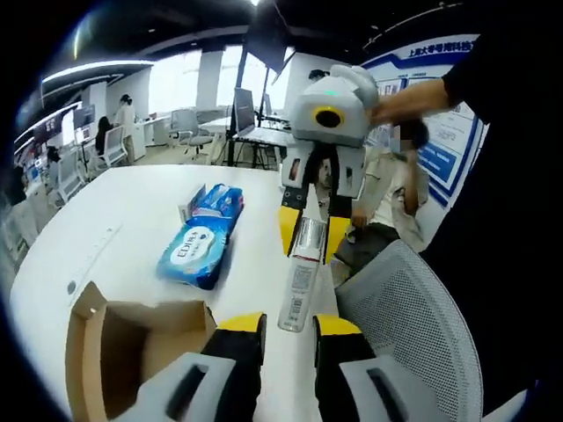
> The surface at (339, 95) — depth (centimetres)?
12.2 cm
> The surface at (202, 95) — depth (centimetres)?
302.2 cm
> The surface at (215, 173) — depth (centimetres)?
65.9 cm
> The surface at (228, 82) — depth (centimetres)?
301.4 cm
